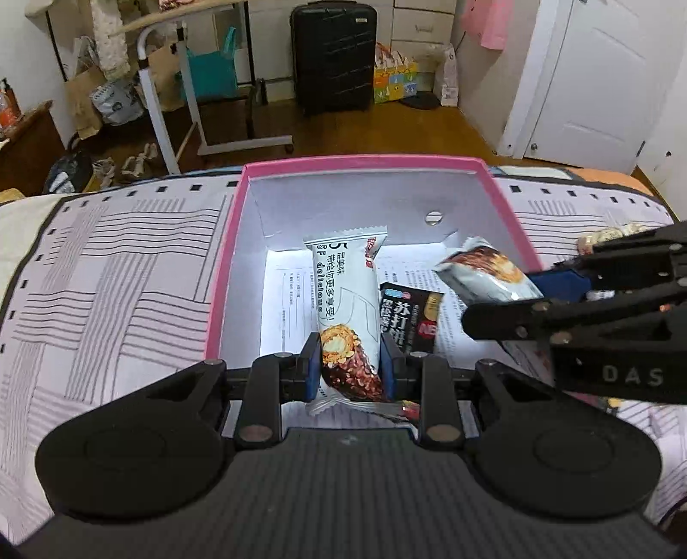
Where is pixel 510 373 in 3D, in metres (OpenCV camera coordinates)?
(0.050, 0.033, 0.085)

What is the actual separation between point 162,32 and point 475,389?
1.506 meters

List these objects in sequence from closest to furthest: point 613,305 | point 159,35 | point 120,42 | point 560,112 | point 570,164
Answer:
1. point 613,305
2. point 120,42
3. point 159,35
4. point 560,112
5. point 570,164

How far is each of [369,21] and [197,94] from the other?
29.55 inches

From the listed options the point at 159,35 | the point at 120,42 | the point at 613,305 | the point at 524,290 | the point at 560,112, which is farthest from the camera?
the point at 560,112

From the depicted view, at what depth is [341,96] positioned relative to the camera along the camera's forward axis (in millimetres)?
1312

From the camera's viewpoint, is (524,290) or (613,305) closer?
(613,305)

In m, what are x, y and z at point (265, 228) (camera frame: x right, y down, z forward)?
(-0.076, -0.034, 0.292)

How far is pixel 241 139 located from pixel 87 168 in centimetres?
62.8

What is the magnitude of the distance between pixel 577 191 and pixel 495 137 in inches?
37.89

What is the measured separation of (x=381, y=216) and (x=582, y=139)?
1.456 metres

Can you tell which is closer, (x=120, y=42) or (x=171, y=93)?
(x=120, y=42)

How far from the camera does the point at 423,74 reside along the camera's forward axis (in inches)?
57.16

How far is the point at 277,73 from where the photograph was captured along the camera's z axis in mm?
1314

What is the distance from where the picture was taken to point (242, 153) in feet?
3.703

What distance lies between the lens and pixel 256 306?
0.855 ft

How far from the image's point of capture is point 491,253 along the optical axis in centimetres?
15.1

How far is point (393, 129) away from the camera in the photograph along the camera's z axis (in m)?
1.299

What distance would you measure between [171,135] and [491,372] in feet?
4.379

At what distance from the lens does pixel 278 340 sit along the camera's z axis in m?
0.265

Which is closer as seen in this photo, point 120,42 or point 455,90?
point 120,42

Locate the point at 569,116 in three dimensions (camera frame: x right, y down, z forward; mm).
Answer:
(966, -650, 1032)

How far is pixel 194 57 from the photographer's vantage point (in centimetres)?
91.3
